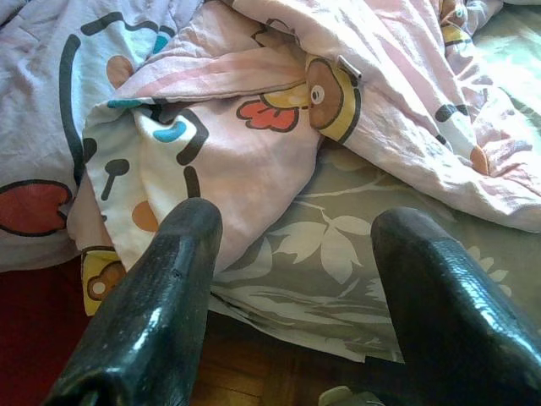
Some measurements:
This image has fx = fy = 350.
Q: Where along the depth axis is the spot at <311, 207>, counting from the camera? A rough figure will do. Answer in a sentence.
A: I'd estimate 29 centimeters.
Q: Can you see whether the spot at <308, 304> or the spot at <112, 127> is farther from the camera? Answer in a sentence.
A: I think the spot at <308, 304>.
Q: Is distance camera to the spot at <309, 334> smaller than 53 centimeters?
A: yes
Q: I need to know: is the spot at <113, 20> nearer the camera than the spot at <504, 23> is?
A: yes
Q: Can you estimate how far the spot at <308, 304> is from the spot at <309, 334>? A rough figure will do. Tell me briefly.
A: 9 centimeters or so.
